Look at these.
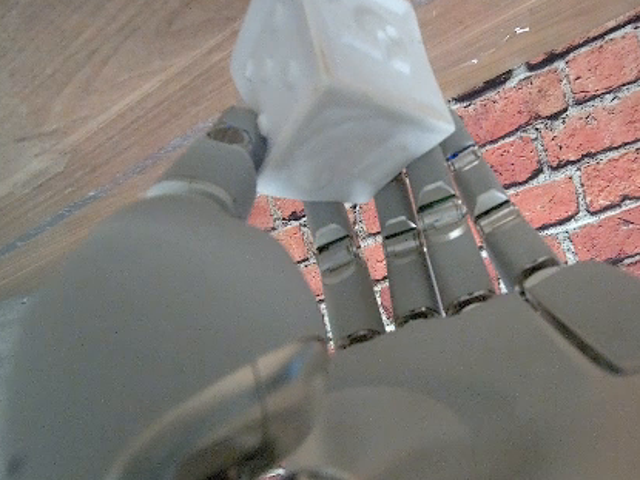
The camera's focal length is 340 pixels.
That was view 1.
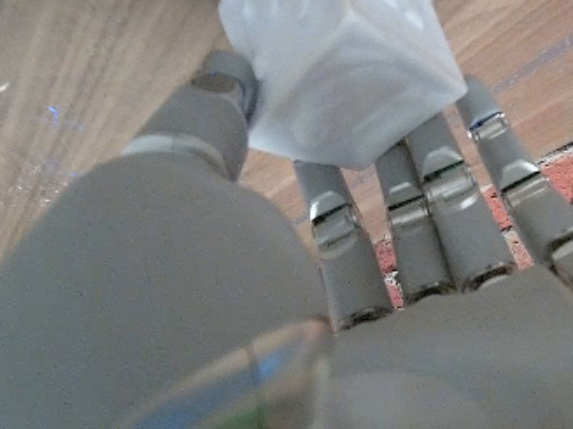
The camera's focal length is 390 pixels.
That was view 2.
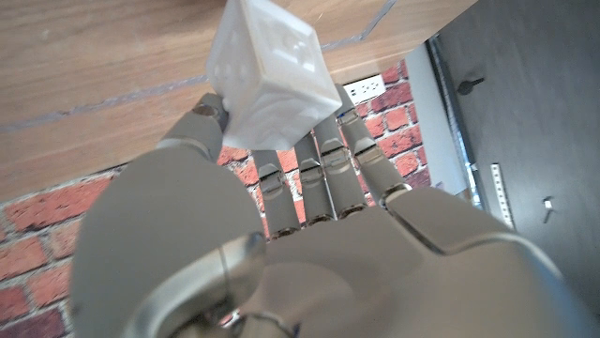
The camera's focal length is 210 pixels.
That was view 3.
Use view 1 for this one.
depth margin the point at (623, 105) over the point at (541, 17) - 0.071m
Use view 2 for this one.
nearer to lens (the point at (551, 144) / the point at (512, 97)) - The point at (512, 97)
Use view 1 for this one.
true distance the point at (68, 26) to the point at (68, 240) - 0.419m
